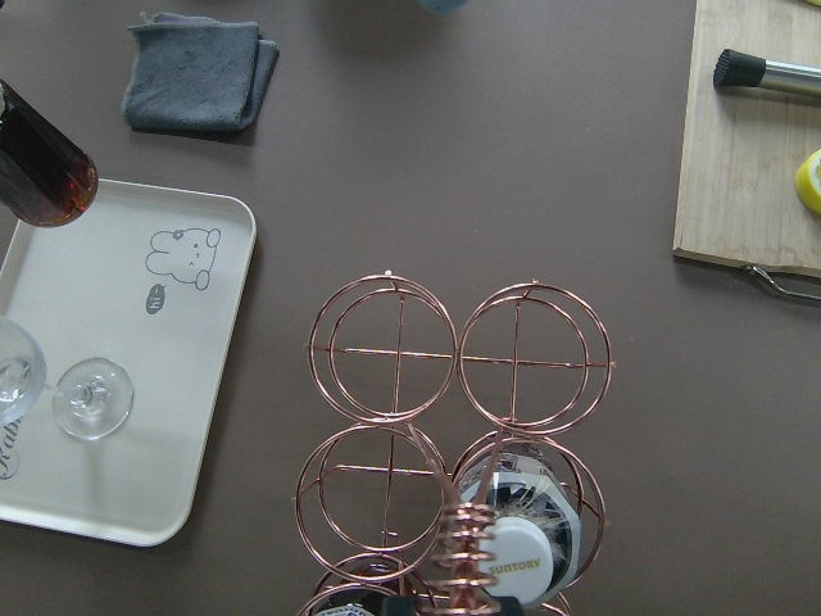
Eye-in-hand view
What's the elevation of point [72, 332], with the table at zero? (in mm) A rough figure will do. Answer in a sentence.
Point [72, 332] is 0 mm above the table.
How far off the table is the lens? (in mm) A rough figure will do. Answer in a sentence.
The lens's height over the table is 510 mm.
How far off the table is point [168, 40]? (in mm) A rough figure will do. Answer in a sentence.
Relative to the table, the height of point [168, 40] is 15 mm.
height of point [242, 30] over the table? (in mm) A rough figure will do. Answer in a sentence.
Point [242, 30] is 15 mm above the table.
